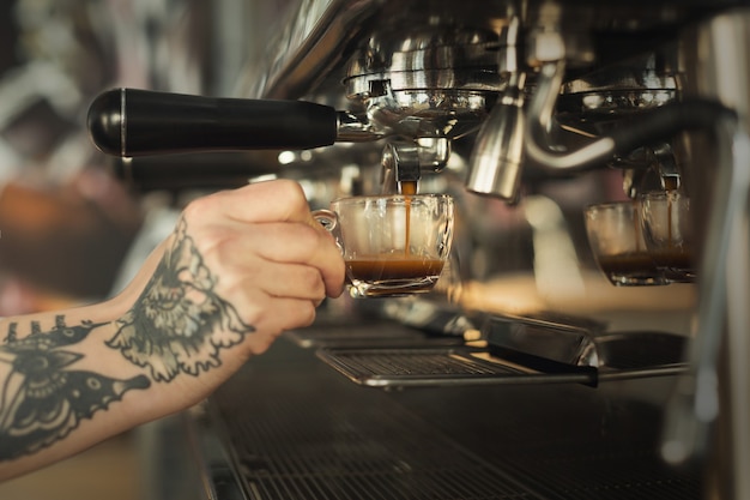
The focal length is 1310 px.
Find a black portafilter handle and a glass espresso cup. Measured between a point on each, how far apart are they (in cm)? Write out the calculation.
Black portafilter handle: pixel (205, 122), depth ≈ 65.4 cm
Glass espresso cup: pixel (391, 241), depth ≈ 68.4 cm
Difference in the image plane ≈ 11.0 cm
Depth difference = 68.4 − 65.4 = 3.0 cm
Total distance = √(difference in the image plane² + depth difference²) = √(11.0² + 3.0²) = 11.4 cm
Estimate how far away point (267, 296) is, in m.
0.63
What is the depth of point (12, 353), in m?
0.70
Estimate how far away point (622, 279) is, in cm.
70.8
